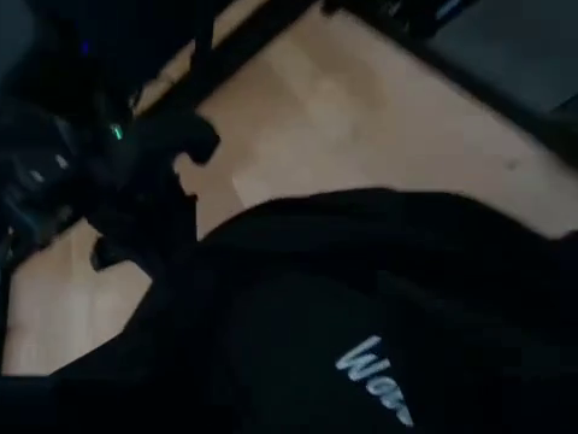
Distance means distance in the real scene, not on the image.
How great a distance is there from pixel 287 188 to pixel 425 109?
0.542 feet

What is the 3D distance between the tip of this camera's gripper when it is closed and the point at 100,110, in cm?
24.4

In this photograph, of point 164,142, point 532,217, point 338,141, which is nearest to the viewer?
point 164,142

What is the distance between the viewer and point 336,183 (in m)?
0.419

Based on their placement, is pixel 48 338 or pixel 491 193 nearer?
pixel 491 193

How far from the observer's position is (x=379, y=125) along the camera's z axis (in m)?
0.427

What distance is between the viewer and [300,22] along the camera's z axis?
1.924 feet

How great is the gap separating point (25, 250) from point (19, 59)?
61.4 centimetres

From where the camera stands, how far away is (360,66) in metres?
0.481

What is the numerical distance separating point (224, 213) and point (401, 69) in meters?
0.264

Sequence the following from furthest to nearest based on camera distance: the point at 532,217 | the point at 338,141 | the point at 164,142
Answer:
the point at 338,141, the point at 532,217, the point at 164,142

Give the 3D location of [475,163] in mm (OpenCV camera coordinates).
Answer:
(162, -47, 356)

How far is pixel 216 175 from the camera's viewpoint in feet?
1.722

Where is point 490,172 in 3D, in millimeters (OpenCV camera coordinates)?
(170, -37, 345)

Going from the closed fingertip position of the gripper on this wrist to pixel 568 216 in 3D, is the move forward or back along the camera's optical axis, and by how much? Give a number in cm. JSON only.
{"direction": "forward", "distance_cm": 19.4}

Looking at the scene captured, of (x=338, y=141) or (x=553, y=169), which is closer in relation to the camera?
(x=553, y=169)

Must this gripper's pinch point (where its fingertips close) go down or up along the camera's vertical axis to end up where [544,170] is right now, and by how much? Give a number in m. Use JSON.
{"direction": "up", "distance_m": 0.057}

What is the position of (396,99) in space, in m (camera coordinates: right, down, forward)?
(0.115, -0.126, 0.431)

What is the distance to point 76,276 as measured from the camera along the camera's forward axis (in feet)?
1.920

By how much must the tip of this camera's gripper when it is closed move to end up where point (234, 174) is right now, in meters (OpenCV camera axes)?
(-0.073, -0.076, 0.398)

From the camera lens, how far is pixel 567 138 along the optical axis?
29.6 centimetres

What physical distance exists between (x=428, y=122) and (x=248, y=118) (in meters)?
0.247

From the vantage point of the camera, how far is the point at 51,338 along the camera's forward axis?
0.548 metres

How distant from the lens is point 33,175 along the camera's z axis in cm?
23.9

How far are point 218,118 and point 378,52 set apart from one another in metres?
0.242

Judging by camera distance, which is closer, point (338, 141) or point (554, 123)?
point (554, 123)

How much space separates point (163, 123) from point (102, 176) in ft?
0.232
